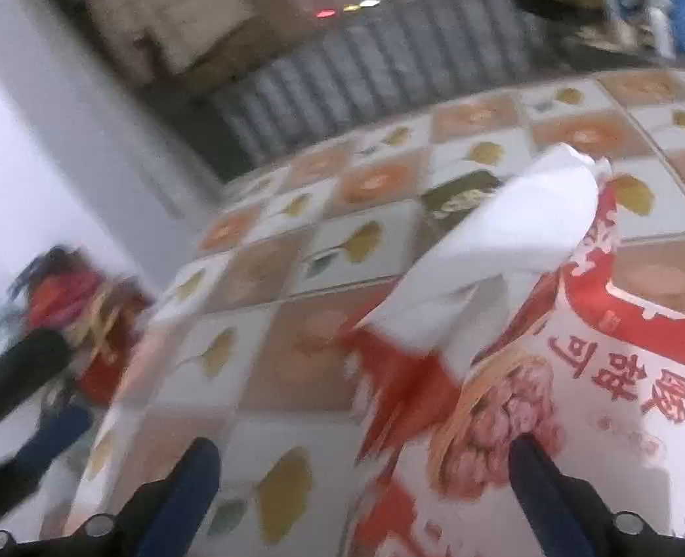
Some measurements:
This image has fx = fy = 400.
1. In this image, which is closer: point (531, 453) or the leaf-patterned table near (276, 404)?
Point (531, 453) is the nearer one.
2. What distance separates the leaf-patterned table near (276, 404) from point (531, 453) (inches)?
Around 6.7 inches, point to point.
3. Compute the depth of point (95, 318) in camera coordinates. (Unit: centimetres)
98.9 centimetres, roughly.
